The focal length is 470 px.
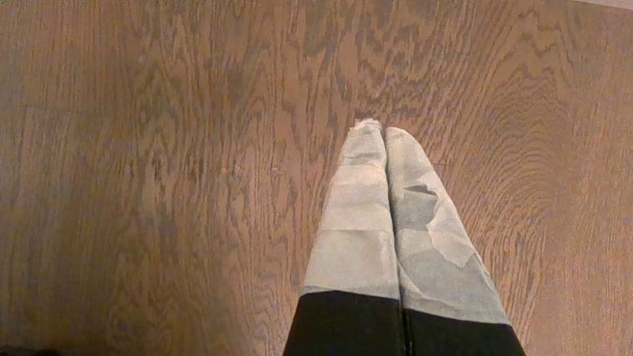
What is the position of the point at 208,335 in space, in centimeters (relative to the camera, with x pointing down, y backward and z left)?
(19.0, -57.2, 13.0)

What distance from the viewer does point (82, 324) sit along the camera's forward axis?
1.878ft

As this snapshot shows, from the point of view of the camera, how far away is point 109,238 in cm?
56.3

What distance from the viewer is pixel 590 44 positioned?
0.53 meters

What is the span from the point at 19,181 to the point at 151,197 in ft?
0.51

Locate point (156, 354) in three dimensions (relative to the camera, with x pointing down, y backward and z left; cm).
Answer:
(21.4, -57.5, 19.3)

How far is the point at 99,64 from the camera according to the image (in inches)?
21.42

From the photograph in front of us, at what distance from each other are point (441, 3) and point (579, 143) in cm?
23.7

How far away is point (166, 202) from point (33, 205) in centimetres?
15.6

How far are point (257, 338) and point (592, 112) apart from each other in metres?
0.49

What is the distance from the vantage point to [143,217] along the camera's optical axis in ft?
1.84

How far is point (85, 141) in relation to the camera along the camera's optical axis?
0.55 meters

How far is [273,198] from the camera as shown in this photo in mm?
556

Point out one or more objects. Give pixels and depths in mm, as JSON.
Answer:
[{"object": "brown wood-grain floor", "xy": [91, 156], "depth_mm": 554}]

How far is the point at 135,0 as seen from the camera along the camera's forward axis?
0.54 m
